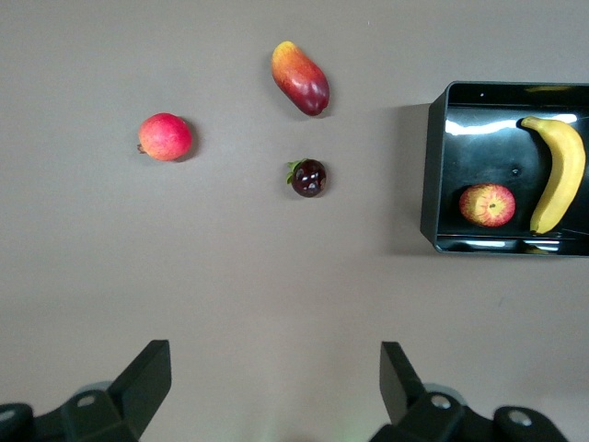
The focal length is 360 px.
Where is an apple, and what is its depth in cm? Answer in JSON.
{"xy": [487, 205], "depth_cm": 54.2}
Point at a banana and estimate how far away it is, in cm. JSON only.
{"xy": [561, 175], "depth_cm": 55.8}
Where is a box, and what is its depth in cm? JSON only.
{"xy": [433, 166], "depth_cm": 54.7}
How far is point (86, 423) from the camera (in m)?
0.094
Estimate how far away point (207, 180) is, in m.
0.622
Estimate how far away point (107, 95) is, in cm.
60.8
